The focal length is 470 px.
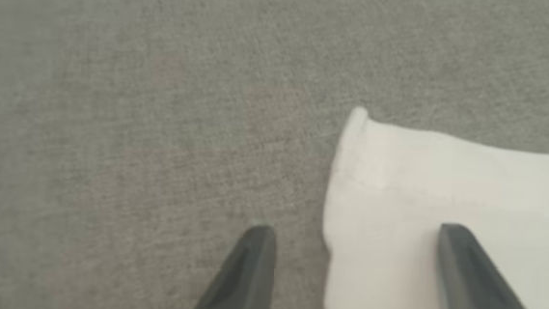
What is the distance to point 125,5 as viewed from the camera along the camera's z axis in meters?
0.145

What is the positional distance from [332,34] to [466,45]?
0.039m

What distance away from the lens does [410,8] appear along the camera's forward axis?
0.471 ft

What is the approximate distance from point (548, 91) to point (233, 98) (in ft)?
0.279

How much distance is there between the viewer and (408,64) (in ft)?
0.422

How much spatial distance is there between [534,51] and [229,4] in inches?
3.55

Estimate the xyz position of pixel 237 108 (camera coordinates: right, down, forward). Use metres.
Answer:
(-0.009, -0.011, 0.123)

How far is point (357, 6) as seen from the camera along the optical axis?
144 mm

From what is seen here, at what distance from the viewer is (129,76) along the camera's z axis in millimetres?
130

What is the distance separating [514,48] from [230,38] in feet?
0.268

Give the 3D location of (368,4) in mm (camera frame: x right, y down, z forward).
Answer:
(28, -45, 144)

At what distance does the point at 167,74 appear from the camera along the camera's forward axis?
0.130m

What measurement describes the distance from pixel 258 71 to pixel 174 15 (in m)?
0.031

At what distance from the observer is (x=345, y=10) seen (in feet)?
0.470

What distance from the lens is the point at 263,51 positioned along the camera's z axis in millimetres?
135

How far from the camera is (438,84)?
0.123 metres

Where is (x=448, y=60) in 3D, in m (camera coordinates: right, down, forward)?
(0.048, -0.027, 0.129)
